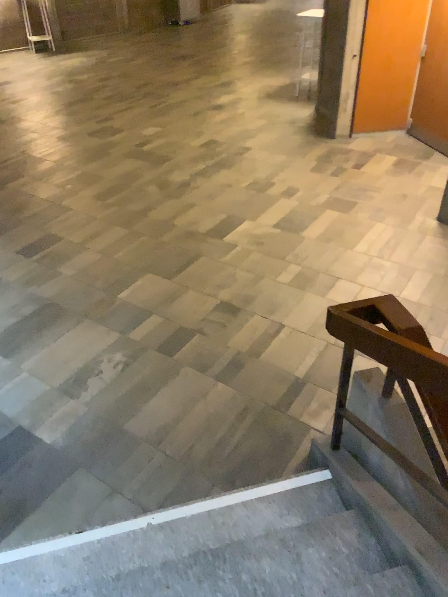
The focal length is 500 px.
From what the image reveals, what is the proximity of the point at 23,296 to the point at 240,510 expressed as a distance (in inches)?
99.2

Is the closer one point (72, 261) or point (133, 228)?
point (72, 261)

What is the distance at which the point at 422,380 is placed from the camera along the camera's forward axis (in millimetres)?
1575

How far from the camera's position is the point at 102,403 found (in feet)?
9.90

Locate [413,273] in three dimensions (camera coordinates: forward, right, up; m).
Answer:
(4.04, 1.55, 0.16)

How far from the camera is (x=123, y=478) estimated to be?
259cm

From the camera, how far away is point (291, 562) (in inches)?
76.6

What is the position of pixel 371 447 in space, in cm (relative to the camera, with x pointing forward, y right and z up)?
(236, 71, -74)

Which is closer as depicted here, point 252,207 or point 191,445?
point 191,445

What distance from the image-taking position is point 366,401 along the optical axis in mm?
2371

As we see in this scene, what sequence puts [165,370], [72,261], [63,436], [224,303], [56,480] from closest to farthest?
[56,480] → [63,436] → [165,370] → [224,303] → [72,261]

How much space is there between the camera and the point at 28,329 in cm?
359

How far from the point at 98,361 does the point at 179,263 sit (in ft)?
4.17

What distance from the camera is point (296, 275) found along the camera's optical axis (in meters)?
4.05

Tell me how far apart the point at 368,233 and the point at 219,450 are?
2.69m

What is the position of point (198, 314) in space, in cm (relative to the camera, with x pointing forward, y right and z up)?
(368, -18, -17)

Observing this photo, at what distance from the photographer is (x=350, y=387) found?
2.42 metres

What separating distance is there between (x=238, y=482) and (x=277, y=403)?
1.97 feet

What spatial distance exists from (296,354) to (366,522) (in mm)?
1363

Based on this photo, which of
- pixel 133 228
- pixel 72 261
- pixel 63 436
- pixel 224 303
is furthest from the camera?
pixel 133 228

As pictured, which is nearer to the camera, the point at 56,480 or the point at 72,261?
the point at 56,480

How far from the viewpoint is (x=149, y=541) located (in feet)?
7.14

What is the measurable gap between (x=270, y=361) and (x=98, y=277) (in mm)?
1691
